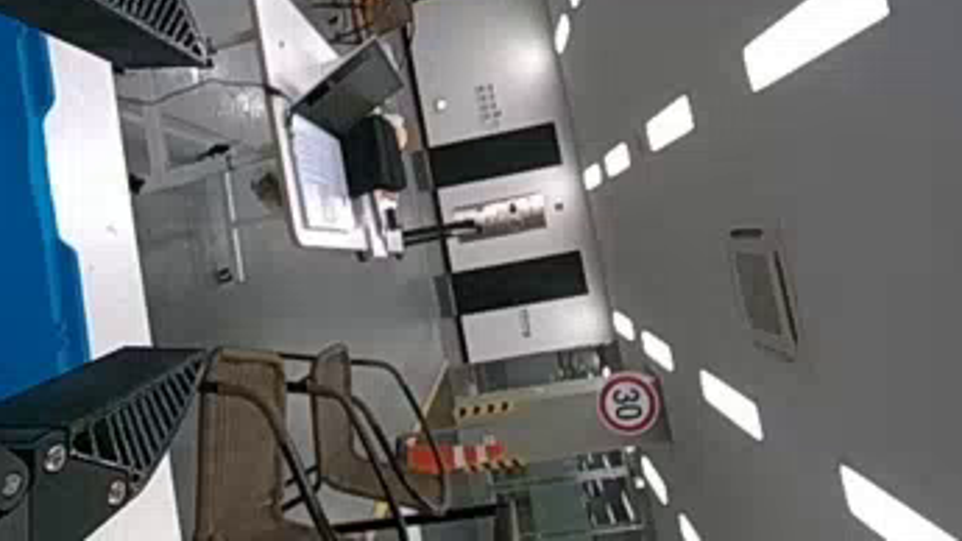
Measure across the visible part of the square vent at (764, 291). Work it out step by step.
True size ≈ 81.0 cm
Edge pixels: (753, 226), (774, 350)
Apparent size = √((774 - 753)² + (350 - 226)²) = 126 px
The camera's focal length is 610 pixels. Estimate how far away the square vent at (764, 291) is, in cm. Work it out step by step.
Depth = focal length · true size / apparent size = 610 · 81.0 / 126 = 392.1 cm
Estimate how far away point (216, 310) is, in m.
2.31
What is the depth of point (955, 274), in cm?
231.3
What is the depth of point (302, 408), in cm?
273.9
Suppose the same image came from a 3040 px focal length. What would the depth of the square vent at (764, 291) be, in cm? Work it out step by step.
Depth = focal length · true size / apparent size = 3040 · 81.0 / 126 = 1954.3 cm
